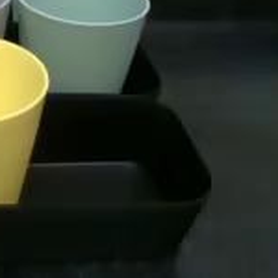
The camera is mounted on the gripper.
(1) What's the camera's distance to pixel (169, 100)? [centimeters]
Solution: 42.4 cm
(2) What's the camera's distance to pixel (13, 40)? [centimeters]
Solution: 36.8 cm
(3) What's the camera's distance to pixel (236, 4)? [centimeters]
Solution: 53.0 cm
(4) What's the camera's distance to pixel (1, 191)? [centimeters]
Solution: 26.6 cm
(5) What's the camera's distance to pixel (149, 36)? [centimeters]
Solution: 49.8 cm
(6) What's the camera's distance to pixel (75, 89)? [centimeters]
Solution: 34.3 cm
